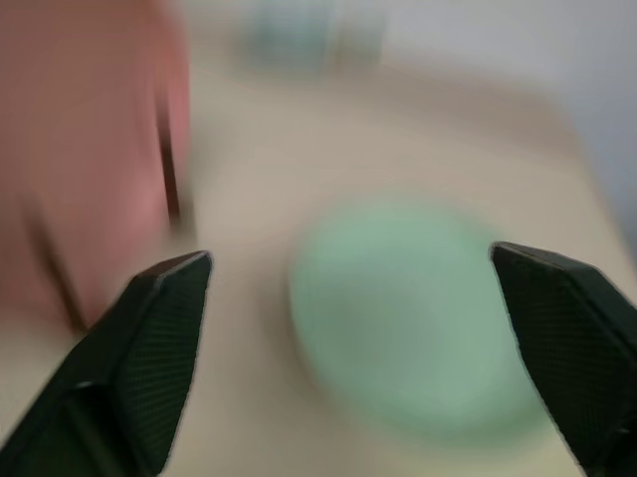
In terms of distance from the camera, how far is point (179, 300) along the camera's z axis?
0.079 m

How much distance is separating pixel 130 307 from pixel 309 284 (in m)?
0.210

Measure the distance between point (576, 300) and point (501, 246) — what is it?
3.0 centimetres

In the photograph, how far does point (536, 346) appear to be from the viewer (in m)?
0.081

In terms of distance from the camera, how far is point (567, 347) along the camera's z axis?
70 mm

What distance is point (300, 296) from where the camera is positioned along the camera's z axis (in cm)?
26.6

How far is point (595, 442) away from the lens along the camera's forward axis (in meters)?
0.065

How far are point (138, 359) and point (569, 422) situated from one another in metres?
0.077

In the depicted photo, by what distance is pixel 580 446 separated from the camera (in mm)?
69

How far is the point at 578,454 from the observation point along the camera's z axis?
0.070 meters

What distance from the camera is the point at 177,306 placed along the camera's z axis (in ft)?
0.254

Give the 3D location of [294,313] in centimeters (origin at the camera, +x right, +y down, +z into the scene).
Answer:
(-1.2, 4.9, 25.8)

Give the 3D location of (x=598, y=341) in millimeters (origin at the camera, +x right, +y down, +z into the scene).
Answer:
(46, 17, 63)

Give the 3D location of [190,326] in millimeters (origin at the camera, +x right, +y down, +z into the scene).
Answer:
(-27, 20, 87)

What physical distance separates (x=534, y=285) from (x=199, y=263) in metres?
0.074

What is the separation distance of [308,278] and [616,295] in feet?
0.716

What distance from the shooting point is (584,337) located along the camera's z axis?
6.6cm

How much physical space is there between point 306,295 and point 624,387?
0.216 metres
